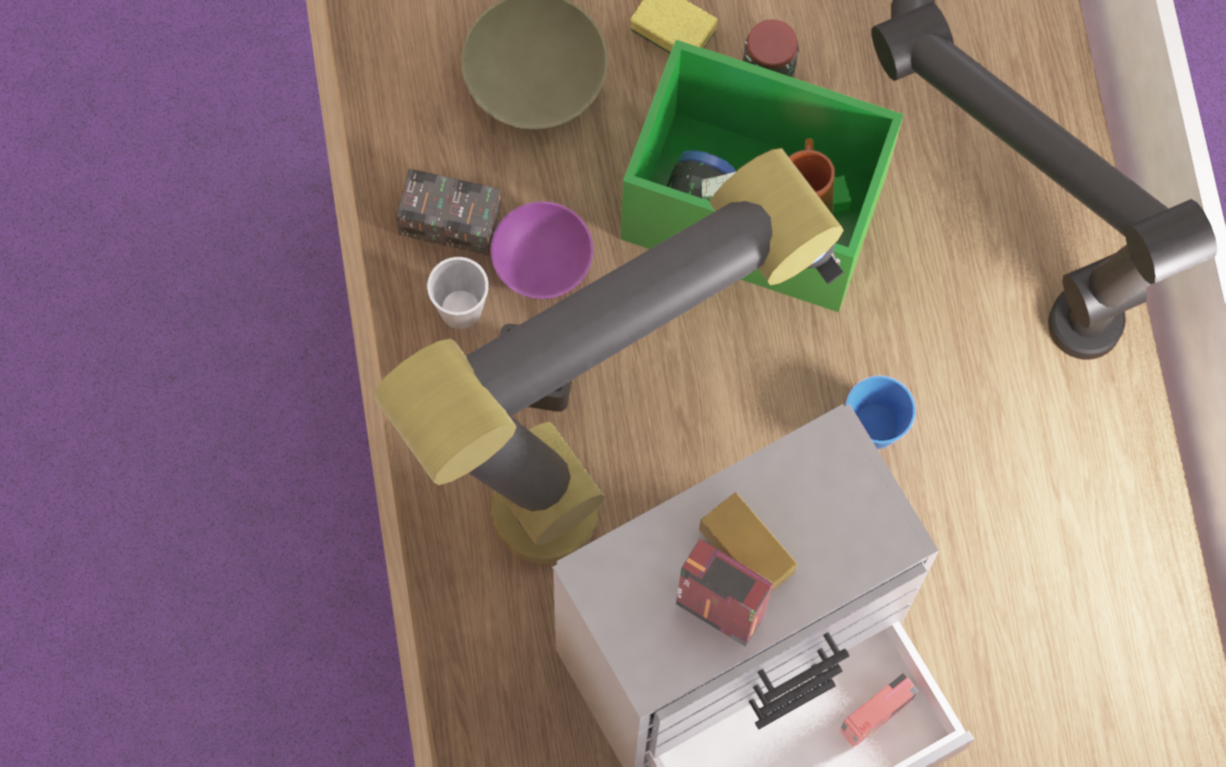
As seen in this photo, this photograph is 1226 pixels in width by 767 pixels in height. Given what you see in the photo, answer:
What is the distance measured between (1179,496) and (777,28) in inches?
31.19

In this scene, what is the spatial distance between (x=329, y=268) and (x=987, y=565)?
1.458m

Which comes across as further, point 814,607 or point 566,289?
point 566,289

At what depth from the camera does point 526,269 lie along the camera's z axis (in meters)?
3.877

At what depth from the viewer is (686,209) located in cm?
370.3

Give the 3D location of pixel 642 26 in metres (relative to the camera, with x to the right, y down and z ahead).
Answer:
(0.039, -0.471, 3.943)

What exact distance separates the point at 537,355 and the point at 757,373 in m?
0.780

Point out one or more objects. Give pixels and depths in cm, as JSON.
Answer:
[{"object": "cup", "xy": [458, 291], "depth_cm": 386.8}]

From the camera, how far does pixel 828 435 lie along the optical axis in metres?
3.343

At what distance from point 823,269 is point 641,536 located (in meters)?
0.403

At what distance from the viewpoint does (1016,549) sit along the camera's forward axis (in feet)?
12.415

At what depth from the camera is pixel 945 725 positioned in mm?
3595

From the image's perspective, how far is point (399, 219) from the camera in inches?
150.74

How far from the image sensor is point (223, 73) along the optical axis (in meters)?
4.913

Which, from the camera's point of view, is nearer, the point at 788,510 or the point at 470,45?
the point at 788,510

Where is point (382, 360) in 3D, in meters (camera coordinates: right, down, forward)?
(-0.297, -0.030, 3.845)

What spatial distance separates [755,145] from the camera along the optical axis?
12.898 feet

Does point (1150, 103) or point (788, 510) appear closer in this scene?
point (788, 510)
